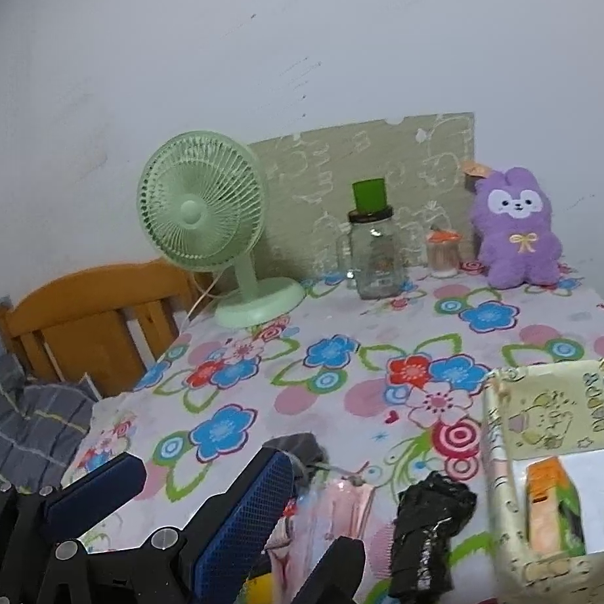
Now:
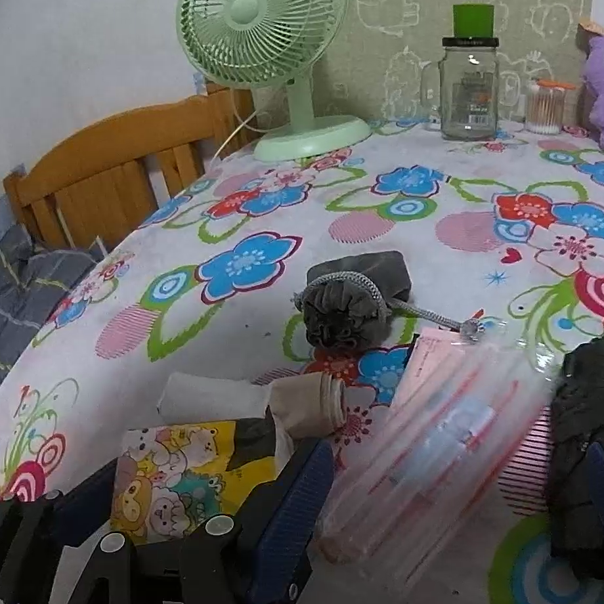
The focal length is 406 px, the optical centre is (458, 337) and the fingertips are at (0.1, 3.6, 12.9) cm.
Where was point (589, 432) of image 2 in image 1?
[404, 535]
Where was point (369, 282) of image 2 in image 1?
[294, 457]
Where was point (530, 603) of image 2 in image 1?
out of view
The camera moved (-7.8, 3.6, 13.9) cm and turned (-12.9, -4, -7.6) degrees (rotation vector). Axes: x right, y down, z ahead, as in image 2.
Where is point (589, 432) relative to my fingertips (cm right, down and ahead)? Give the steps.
In image 1: (404, 535)
Lens distortion: too large to triangulate
Estimated depth ~ 13.6 cm
Right of the camera ~ 4.7 cm
Down from the camera ~ 3.4 cm
From the fingertips = (right, down, depth) - fingertips = (4.7, 3.4, 13.6) - (0.1, 3.6, 12.9) = (4.6, -0.2, 0.7) cm
Between the fingers? maybe
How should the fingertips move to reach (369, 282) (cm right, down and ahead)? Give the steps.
In image 1: (294, 457)
Lens distortion: too large to triangulate
Estimated depth ~ 18.6 cm
Right of the camera = (x - centre x) * depth / focal length = (369 - 458) * 18.6 / 406 = -4.1 cm
Down from the camera = (y - centre y) * depth / focal length = (282 - 337) * 18.6 / 406 = -2.5 cm
From the fingertips = (right, down, depth) - fingertips = (-4.1, -2.5, 18.6) - (0.1, 3.6, 12.9) = (-4.2, -6.1, 5.7) cm
Between the fingers? no
